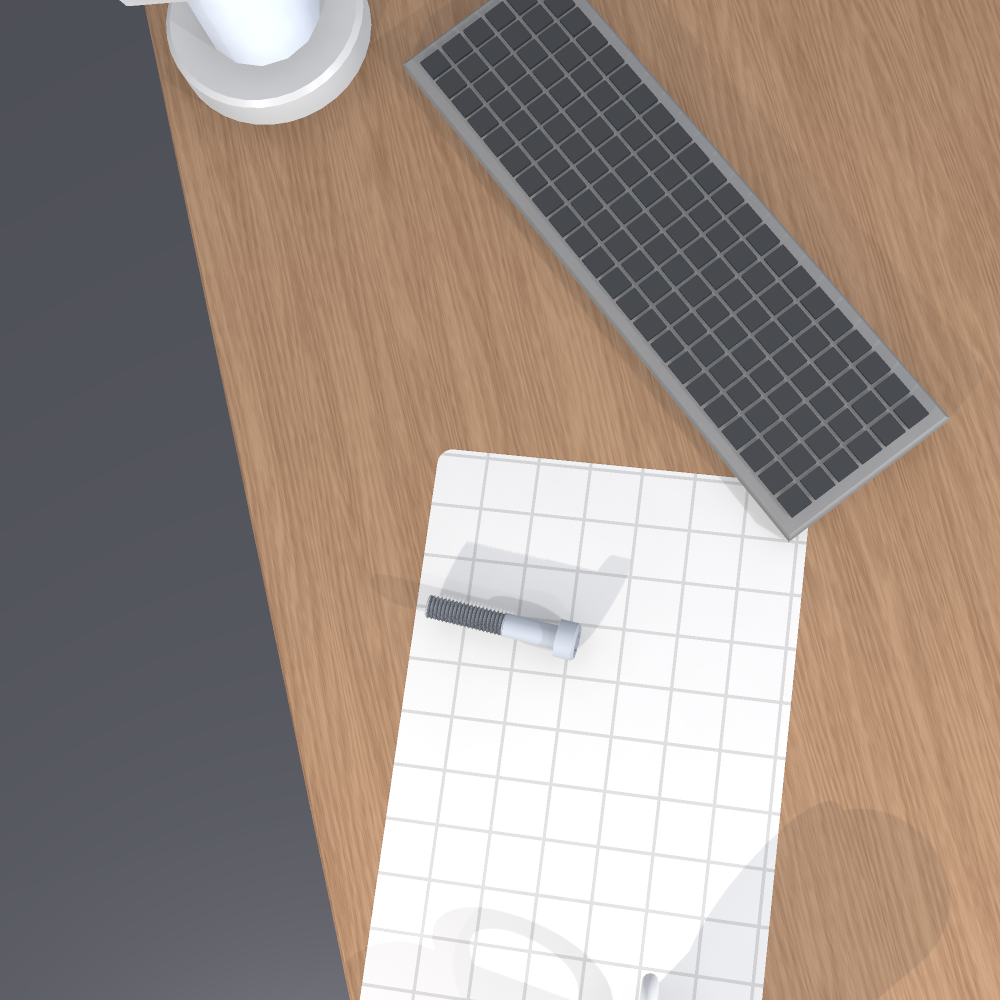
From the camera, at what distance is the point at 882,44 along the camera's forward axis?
1119mm

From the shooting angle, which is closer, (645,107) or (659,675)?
(659,675)

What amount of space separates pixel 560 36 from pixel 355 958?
638 millimetres

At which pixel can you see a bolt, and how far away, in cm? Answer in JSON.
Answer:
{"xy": [508, 625], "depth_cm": 104.6}

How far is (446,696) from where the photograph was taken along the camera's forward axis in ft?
3.482

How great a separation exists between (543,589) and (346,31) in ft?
1.365

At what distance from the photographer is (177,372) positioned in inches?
74.08

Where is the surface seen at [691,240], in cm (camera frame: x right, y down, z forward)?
(12.9, -17.5, 109.1)

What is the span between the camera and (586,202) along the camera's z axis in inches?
43.47

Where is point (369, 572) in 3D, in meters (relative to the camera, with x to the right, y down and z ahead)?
(-0.087, 0.049, 1.086)

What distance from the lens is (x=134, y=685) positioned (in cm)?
180.8

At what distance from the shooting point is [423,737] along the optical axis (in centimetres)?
105.8

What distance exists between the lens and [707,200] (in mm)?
1093

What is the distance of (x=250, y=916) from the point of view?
1736 mm

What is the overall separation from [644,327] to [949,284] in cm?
20.4

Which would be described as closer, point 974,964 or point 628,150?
point 974,964

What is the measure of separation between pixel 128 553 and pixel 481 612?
2.925ft

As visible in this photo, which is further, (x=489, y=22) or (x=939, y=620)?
(x=489, y=22)
